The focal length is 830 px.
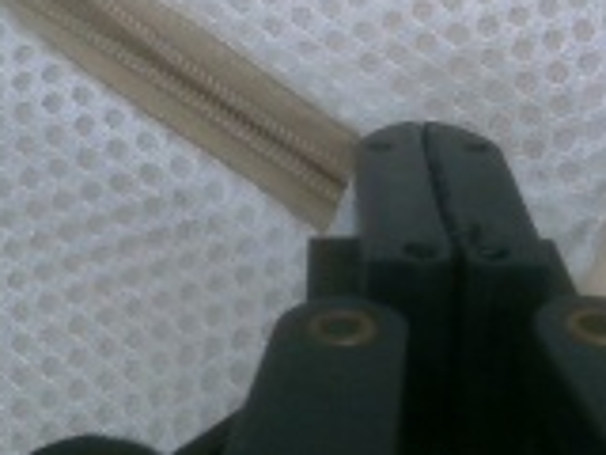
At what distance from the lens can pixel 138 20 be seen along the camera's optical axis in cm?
12.2

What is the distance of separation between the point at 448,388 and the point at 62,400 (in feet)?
0.208

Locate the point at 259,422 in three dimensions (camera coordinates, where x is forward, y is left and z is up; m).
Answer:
(0.059, 0.003, -0.013)

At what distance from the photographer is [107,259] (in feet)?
0.403

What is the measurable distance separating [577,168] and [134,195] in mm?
63

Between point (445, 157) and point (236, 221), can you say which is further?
point (236, 221)

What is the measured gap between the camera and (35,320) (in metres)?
0.125

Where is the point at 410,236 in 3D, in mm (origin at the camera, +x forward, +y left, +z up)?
(75, -10, -1)

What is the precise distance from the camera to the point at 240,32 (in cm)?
11.9

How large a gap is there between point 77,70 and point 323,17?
38 mm

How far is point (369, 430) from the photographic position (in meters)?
0.057

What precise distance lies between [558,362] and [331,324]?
0.018 metres

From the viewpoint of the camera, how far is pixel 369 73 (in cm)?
11.4

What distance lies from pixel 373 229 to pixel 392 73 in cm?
4.3

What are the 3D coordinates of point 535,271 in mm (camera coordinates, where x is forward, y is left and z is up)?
(70, -20, -4)

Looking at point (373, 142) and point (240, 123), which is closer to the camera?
point (373, 142)

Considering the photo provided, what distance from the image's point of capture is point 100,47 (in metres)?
0.124

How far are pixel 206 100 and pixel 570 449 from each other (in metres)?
0.077

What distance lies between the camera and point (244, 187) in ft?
0.377

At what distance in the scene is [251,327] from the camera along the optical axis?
0.104 metres

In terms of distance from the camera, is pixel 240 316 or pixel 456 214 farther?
pixel 240 316
